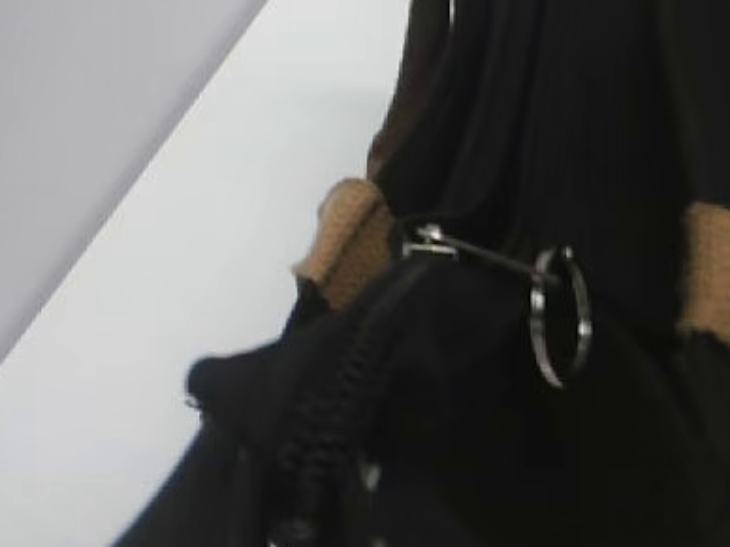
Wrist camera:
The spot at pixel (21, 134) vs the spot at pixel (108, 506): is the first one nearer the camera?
No.

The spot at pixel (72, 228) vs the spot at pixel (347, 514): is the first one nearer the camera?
No.

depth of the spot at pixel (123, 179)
Approximately 494mm.

